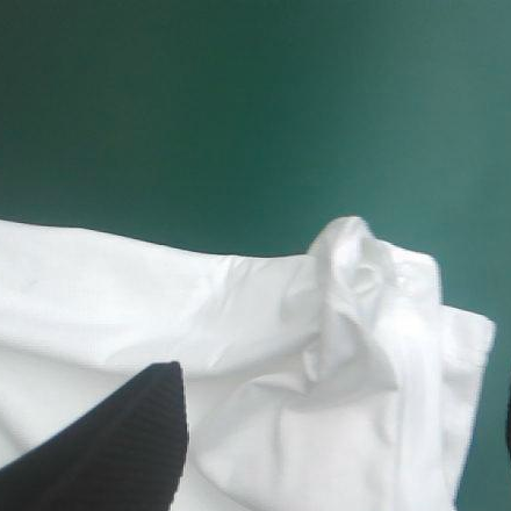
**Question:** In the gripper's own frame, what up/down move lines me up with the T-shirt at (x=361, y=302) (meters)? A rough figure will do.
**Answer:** The gripper should go 0.05 m down.

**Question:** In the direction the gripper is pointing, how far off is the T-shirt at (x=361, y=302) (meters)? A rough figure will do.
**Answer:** 0.15 m.

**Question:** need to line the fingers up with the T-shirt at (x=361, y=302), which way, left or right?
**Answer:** Looks like right.

